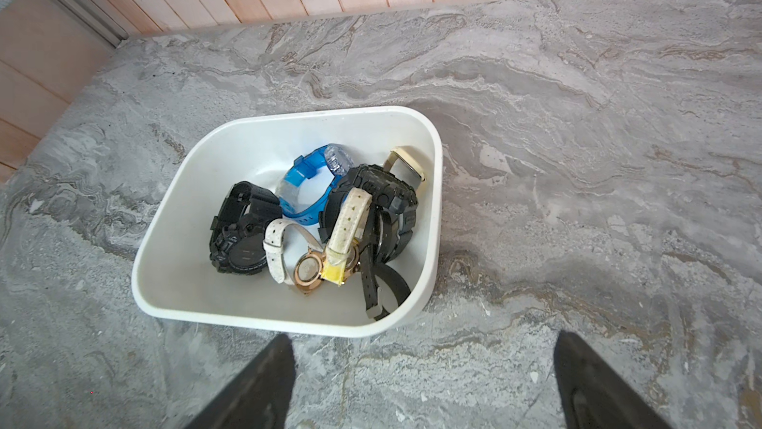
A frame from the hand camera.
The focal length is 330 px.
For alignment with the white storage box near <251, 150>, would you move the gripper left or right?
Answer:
It's left for the white storage box near <251, 150>.
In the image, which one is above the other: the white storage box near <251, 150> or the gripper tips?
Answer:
The white storage box near <251, 150> appears above the gripper tips in the image.
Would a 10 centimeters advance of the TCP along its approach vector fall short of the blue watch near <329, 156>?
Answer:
Yep.
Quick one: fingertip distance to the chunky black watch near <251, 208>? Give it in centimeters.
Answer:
Approximately 23.5 centimeters.
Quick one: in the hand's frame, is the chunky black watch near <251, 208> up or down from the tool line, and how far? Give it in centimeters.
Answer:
Shift 6.5 centimeters down.
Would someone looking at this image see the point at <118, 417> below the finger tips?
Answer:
Yep.
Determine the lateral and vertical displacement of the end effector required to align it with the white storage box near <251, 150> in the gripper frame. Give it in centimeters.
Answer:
Shift 18.3 centimeters left and 4.7 centimeters down.
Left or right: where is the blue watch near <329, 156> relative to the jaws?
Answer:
The blue watch near <329, 156>? left.
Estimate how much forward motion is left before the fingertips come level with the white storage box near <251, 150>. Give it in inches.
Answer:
Still 9.5 inches.
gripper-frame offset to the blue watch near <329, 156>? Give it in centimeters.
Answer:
You'd move 9.4 centimeters left, 3.8 centimeters down and 21.1 centimeters forward.
